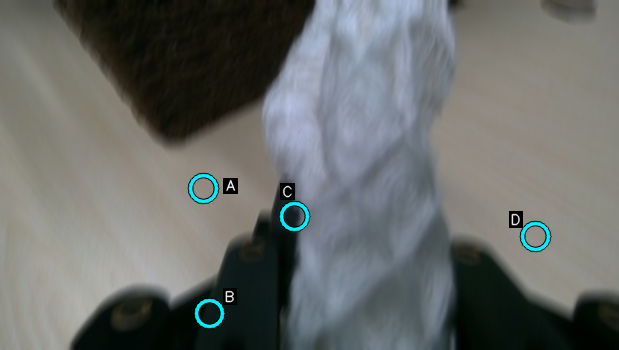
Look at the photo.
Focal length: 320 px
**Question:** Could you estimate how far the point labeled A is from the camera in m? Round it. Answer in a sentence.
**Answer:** The depth of the point labeled A is 0.18 m.

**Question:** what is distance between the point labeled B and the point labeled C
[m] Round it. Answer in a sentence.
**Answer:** The distance of the point labeled B from the point labeled C is about 0.04 m.

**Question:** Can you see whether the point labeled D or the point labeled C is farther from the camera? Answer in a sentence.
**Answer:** Between the point labeled D and the point labeled C, the object deeper in the scene is the point labeled D.

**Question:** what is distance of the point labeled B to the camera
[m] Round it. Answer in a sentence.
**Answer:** Looking through the camera, the point labeled B is about 0.06 m away.

